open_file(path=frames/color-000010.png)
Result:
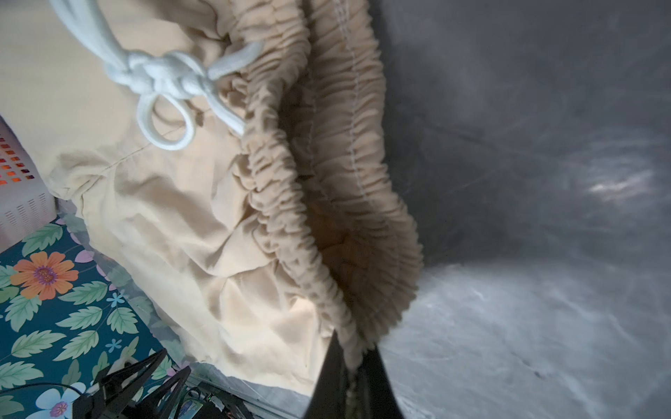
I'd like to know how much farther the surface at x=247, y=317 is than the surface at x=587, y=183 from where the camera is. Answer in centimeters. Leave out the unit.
10.3

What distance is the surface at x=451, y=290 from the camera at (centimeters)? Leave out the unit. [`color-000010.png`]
10.4

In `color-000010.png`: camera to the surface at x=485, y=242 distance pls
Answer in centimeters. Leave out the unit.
8.7

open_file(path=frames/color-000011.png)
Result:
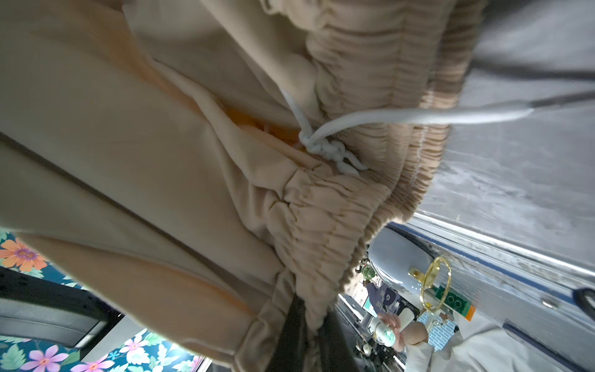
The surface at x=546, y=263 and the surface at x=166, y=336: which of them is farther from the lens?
surface at x=546, y=263

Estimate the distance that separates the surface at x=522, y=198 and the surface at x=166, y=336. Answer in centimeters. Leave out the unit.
18.5

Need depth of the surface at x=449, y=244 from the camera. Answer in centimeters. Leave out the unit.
21.2

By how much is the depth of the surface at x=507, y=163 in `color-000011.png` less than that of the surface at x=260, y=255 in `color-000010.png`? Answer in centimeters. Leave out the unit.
4.6

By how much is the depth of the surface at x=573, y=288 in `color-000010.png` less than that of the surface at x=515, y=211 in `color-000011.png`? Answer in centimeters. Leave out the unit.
2.8

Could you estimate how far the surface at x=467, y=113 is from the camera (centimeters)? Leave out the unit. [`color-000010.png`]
7.3

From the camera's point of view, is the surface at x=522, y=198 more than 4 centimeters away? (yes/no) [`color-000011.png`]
Yes

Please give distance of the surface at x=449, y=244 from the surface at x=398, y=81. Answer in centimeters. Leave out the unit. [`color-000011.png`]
21.0

